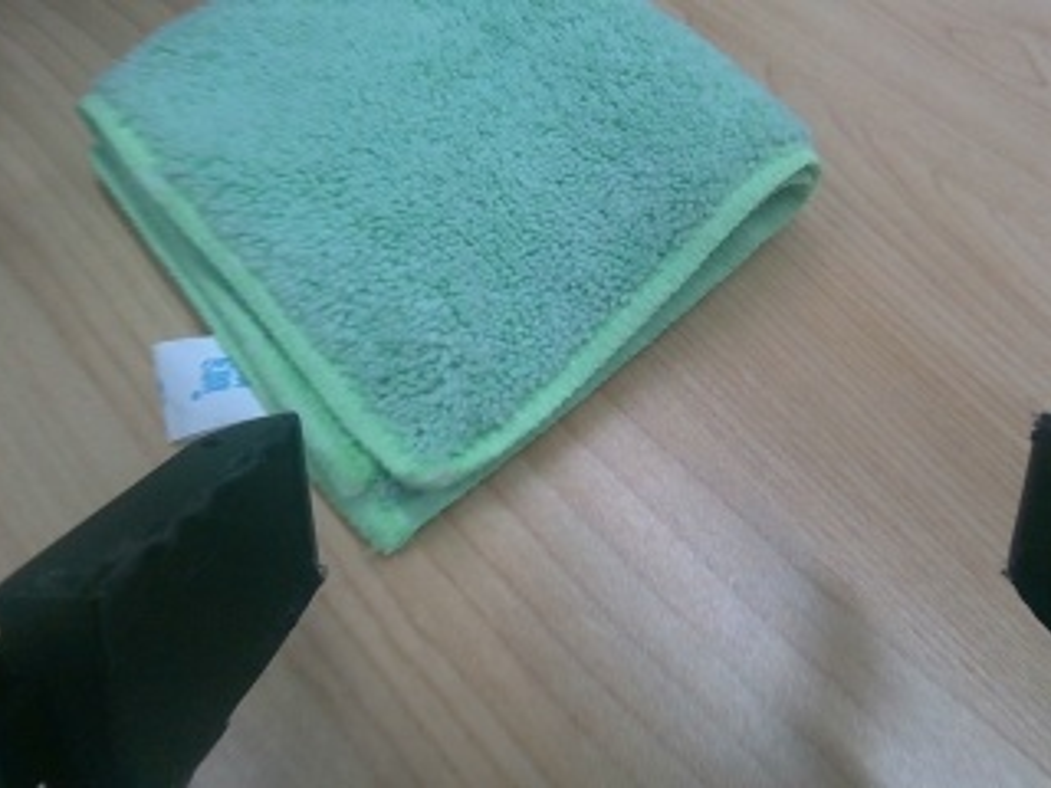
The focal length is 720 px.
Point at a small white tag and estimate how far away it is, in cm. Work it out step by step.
Pixel: (208, 398)
Edges: (162, 394), (237, 370)
Apparent size = sqrt((237 - 162)^2 + (394 - 370)^2) = 79 px
Physical size: about 1.6 cm
Depth = focal length * physical size / apparent size = 720 * 1.6 / 79 = 14.6 cm
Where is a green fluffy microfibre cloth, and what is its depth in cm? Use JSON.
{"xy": [441, 188], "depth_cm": 14.5}
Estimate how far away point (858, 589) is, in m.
0.13
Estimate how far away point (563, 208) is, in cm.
14.4
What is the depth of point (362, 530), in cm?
12.8
